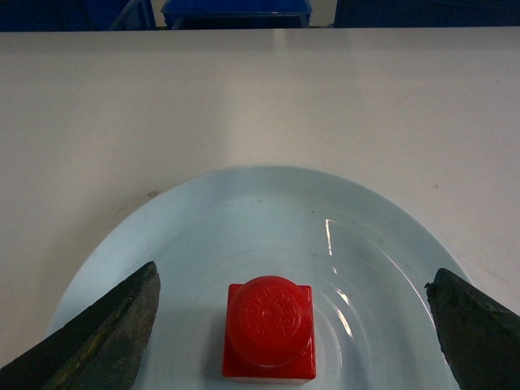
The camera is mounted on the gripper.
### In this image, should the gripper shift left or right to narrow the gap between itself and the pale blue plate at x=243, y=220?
Left

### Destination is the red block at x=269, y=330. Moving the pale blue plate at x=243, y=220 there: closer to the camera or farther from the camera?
Closer

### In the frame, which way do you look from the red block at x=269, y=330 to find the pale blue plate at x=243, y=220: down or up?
Up

